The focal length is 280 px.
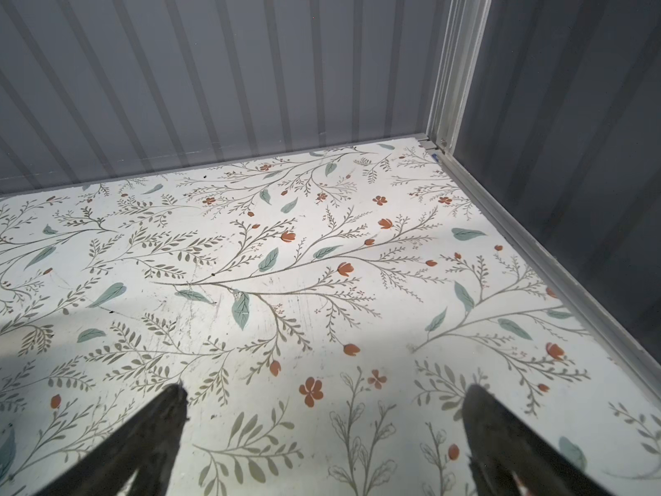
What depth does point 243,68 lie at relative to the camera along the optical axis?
1.226 feet

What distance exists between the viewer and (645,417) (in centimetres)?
17.5

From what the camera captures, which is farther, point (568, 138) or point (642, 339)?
point (568, 138)

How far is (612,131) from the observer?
0.777 feet

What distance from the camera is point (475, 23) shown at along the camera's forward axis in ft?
1.189

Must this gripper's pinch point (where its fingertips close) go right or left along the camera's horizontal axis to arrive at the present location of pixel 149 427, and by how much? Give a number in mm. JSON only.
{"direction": "left", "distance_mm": 46}

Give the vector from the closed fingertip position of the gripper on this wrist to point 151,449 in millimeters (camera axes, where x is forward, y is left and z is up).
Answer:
(-19, 46, -3)

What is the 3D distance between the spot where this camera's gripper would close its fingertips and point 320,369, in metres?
0.111

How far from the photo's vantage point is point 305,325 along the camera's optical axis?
0.227 meters

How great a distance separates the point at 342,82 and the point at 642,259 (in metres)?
0.380

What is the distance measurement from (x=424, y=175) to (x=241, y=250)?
0.245m

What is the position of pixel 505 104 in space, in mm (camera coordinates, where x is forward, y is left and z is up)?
(345, -216, 167)

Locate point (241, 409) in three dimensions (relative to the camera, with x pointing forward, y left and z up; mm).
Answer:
(187, 60, -101)

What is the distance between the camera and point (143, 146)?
416 mm

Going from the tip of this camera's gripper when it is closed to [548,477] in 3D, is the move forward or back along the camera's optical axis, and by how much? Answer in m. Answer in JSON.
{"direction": "back", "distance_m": 0.033}

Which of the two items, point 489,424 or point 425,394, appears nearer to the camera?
point 489,424

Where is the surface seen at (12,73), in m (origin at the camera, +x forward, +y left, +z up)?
(0.331, 0.394, 0.203)

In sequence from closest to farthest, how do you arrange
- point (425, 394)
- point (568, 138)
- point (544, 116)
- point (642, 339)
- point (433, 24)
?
point (425, 394) → point (642, 339) → point (568, 138) → point (544, 116) → point (433, 24)

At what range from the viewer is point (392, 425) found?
177 mm

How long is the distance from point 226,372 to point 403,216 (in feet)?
0.730

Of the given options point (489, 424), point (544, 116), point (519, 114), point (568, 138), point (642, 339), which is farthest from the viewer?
point (519, 114)

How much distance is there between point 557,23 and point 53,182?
0.678m

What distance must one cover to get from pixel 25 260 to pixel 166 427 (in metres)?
0.349

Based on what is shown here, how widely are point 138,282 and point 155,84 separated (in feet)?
0.867

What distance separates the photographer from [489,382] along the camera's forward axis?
0.627 feet

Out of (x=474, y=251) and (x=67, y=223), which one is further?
(x=67, y=223)

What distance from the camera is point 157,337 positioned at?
0.225 metres
